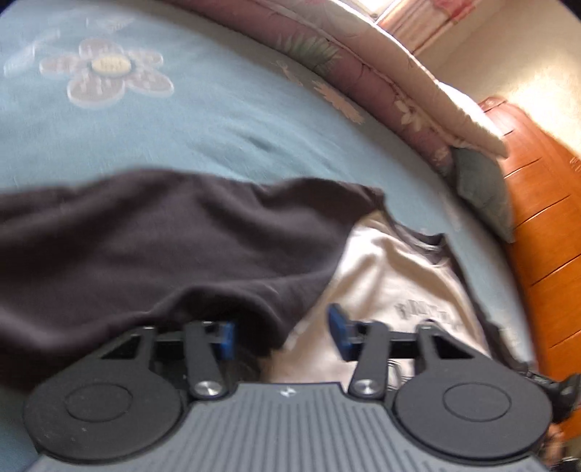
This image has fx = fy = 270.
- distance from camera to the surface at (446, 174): 78.4 cm.
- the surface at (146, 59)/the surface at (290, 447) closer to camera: The surface at (290, 447).
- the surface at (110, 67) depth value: 20.1 cm.
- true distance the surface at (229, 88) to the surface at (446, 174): 78.0 cm.
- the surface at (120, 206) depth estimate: 13.5 cm.
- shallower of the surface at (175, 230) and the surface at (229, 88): The surface at (175, 230).
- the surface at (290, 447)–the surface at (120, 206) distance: 14.9 cm.
